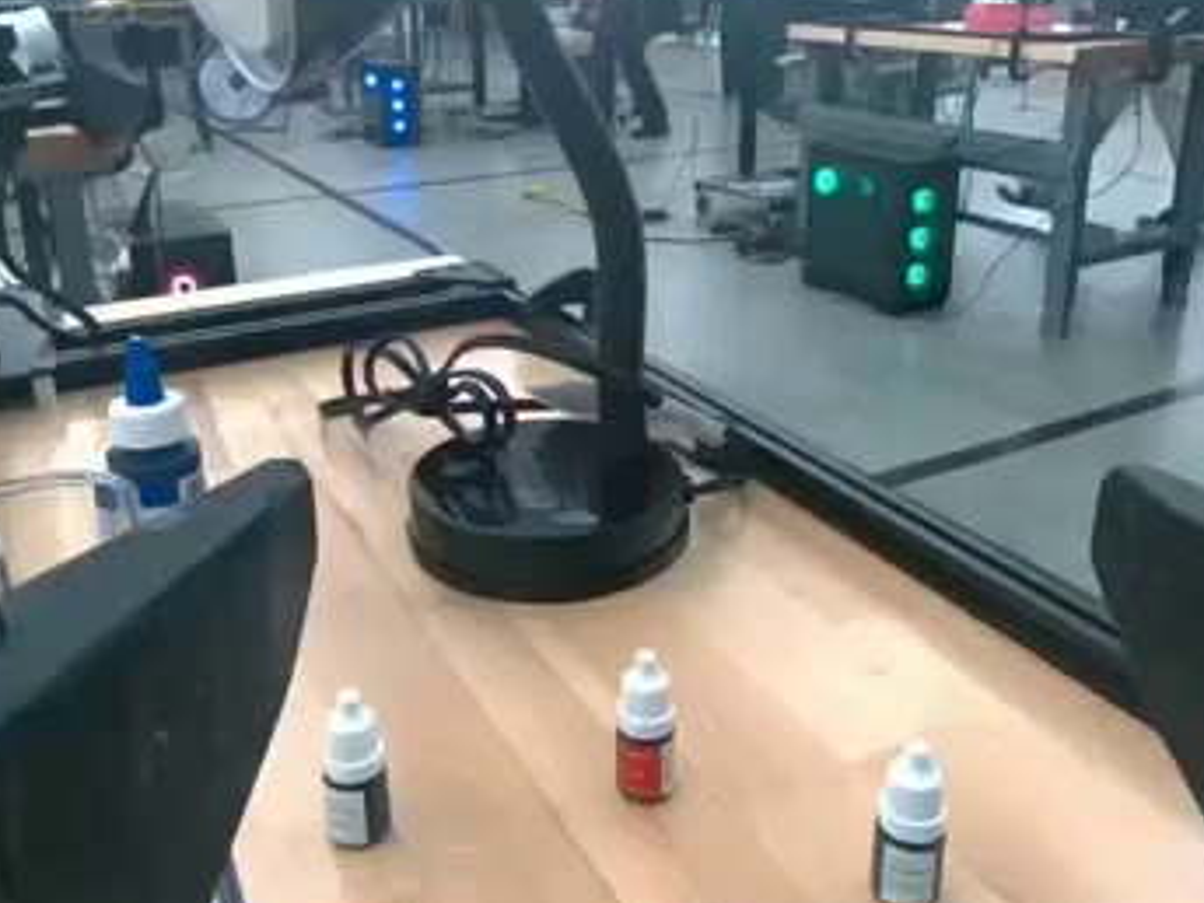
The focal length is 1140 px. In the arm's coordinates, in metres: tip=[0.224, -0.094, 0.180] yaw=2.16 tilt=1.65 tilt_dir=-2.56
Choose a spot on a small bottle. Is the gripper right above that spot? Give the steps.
Small bottle: pixel (911, 813)
Where the gripper would land: below the picture
Gap right in the picture ≈ 0.075 m
Gap up in the picture ≈ 0.160 m
Picture right, in the arm's axes = (cos(yaw), sin(yaw)) = (cos(2.16), sin(2.16)) = (-0.556, 0.831)
Picture up, in the arm's axes = (-sin(yaw), cos(yaw)) = (-0.831, -0.556)
Move = gap right · picture right + gap up · picture up = 0.075 · (-0.556, 0.831) + 0.160 · (-0.831, -0.556) = (-0.175, -0.027) m
Goal = tip + move = (0.224, -0.094) + (-0.175, -0.027) = (0.049, -0.121) m
Distance to move = √((-0.175)² + (-0.027)²) = 0.177 m
Lined up (within 0.02 m)? 0.177 ≥ 0.02, so no
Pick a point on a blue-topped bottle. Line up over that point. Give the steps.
Blue-topped bottle: pixel (155, 460)
Where the gripper would land: below the picture
Gap right in the picture ≈ -0.174 m
Gap up in the picture ≈ 0.296 m
Picture right, in the arm's axes = (cos(yaw), sin(yaw)) = (cos(2.16), sin(2.16)) = (-0.556, 0.831)
Picture up, in the arm's axes = (-sin(yaw), cos(yaw)) = (-0.831, -0.556)
Move = gap right · picture right + gap up · picture up = -0.174 · (-0.556, 0.831) + 0.296 · (-0.831, -0.556) = (-0.149, -0.309) m
Goal = tip + move = (0.224, -0.094) + (-0.149, -0.309) = (0.075, -0.403) m
Distance to move = √((-0.149)² + (-0.309)²) = 0.343 m
Lined up to begin with (within 0.02 m)? 0.343 ≥ 0.02, so no
